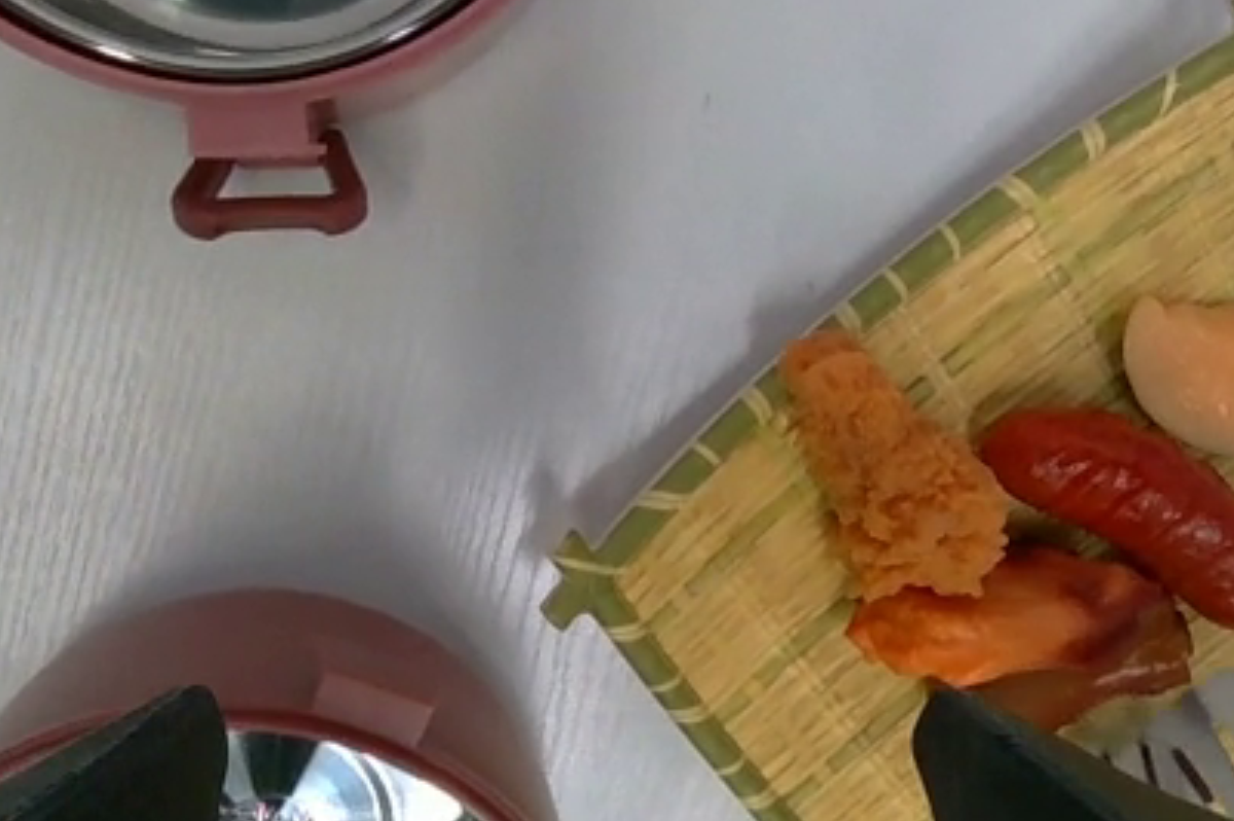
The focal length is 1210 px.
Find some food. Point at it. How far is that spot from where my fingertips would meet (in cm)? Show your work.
Where the fingertips would meet: pixel (578, 729), depth ≈ 14.9 cm
Food: pixel (1087, 467), depth ≈ 28.4 cm
Ahead = object depth - fingertip depth = 28.4 - 14.9 = 13.5 cm
Right of the fingertips ≈ 11.9 cm
Down from the fingertips ≈ -4.4 cm
Straight-line distance = √(ahead² + right² + down²) = √(13.5² + 11.9² + (-4.4)²) = 18.5 cm
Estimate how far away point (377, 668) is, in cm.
22.5
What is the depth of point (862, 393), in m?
0.268
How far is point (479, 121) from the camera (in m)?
0.271
